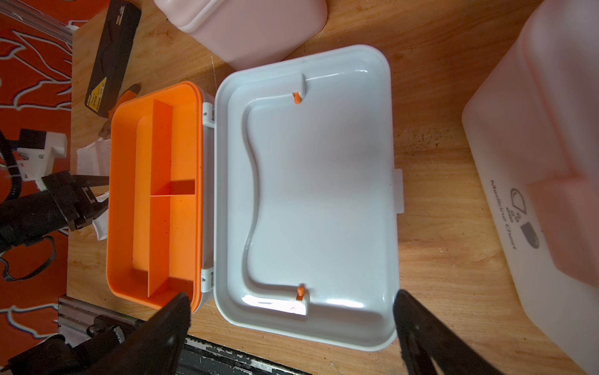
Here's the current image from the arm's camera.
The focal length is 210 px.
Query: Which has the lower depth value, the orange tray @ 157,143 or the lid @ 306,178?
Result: The lid
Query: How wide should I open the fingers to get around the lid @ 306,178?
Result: 6.5 inches
